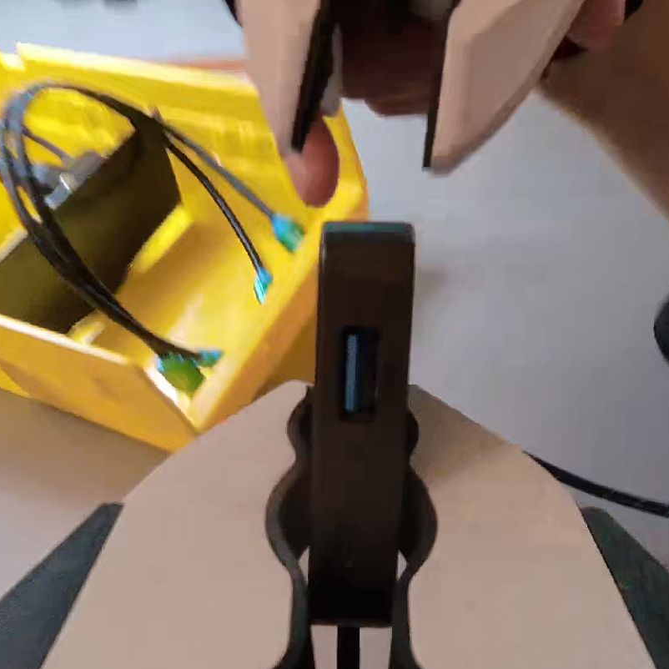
- camera depth of the surface at (x=651, y=91): 0.284 m
- camera depth of the surface at (x=208, y=129): 0.469 m
- camera depth of the surface at (x=568, y=142): 0.537 m
- camera depth of the surface at (x=227, y=127): 0.461 m
